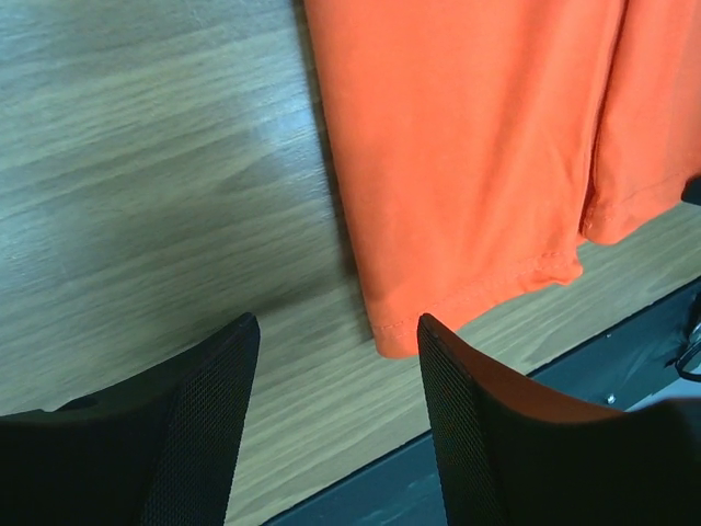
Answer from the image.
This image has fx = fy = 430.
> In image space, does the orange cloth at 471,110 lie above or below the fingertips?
above
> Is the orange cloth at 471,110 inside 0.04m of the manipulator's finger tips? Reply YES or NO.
NO
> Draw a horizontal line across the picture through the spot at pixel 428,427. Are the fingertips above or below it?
above
